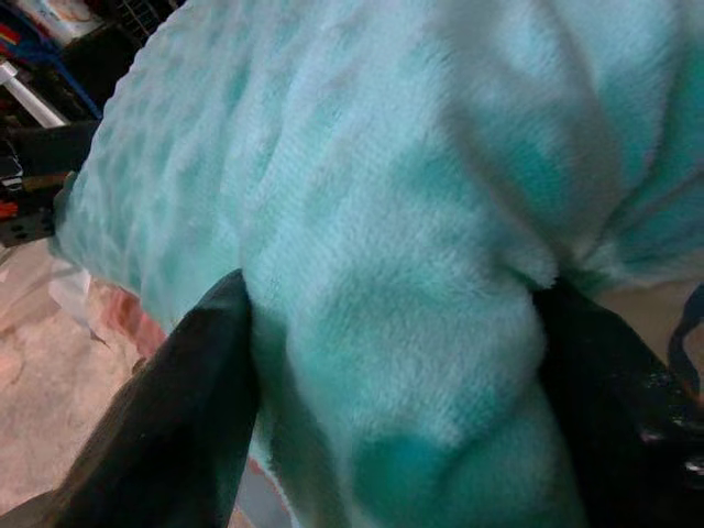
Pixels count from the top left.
Which one is less deep in the scene, the surface at 663,282 or the surface at 374,154?
Closer: the surface at 374,154
What's the depth of the surface at 579,124 in this frame? Use cm.
The depth is 6.8 centimeters.
Of the surface at 238,97 and the surface at 224,365, which sits deeper in the scene?
The surface at 238,97 lies farther out.
From the camera, how far is the surface at 273,439? Use cm.
That's 8.2 centimeters.
